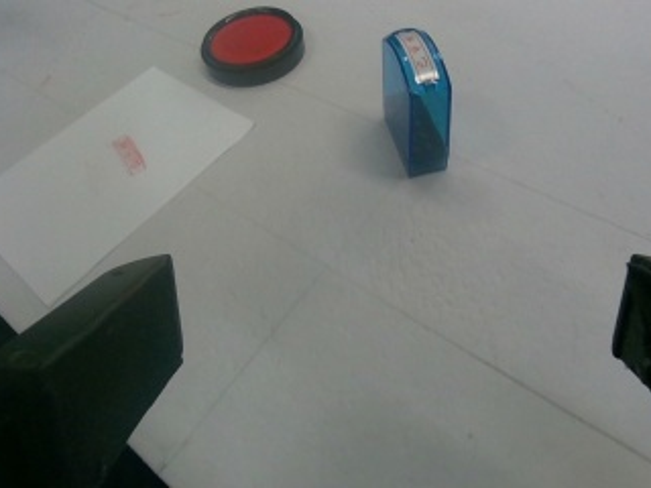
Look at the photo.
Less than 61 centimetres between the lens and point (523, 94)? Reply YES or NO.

YES

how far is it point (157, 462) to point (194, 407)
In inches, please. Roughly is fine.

Roughly 1 inch

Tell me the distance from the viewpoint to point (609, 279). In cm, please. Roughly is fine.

Roughly 19 centimetres

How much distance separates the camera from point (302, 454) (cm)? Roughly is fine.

Roughly 17 centimetres

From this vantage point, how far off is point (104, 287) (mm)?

Roughly 79 millimetres

